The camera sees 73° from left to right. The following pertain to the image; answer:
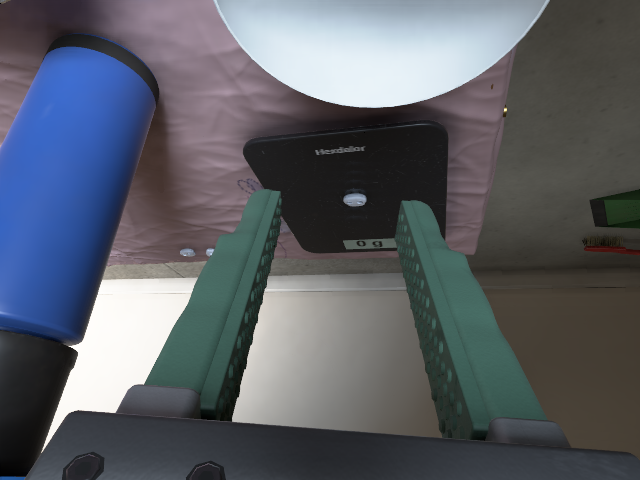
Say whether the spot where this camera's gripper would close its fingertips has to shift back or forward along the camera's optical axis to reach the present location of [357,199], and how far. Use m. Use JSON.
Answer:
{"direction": "forward", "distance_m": 0.242}

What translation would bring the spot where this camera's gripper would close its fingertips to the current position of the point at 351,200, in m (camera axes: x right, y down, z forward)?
(0.022, -0.028, 0.244)

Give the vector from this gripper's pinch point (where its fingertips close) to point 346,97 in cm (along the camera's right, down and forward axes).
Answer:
(0.5, -5.5, 2.8)

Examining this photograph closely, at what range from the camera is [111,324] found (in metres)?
2.77

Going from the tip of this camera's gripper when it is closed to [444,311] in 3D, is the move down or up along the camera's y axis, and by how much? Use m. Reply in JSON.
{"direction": "down", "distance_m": 0.027}

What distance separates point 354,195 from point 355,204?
0.039 feet

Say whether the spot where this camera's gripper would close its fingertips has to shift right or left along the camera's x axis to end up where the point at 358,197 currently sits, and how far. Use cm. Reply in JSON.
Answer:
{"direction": "right", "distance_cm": 2.9}

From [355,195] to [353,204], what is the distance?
1.2 cm

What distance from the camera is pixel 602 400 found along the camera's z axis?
1.96m

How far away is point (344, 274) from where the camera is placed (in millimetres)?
2523

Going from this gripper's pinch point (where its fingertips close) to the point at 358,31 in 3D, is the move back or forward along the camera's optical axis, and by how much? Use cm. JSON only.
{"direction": "forward", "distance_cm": 4.3}

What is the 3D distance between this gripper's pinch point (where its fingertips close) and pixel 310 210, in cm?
28.1

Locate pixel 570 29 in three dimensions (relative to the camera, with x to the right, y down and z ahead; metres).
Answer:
(0.593, -0.498, 1.031)

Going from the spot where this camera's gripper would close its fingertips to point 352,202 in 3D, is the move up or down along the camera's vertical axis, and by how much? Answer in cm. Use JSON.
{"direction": "up", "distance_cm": 2.6}

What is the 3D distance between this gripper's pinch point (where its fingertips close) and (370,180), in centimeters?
23.1

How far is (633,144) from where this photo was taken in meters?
1.37

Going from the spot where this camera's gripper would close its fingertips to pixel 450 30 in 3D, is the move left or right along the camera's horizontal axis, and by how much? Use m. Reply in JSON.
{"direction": "right", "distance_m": 0.050}

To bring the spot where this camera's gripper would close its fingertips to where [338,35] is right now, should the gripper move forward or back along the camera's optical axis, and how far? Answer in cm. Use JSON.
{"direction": "forward", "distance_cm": 4.0}

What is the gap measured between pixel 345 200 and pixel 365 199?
0.062 ft

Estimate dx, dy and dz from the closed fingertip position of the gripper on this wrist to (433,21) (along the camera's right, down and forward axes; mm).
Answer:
(45, -91, 33)
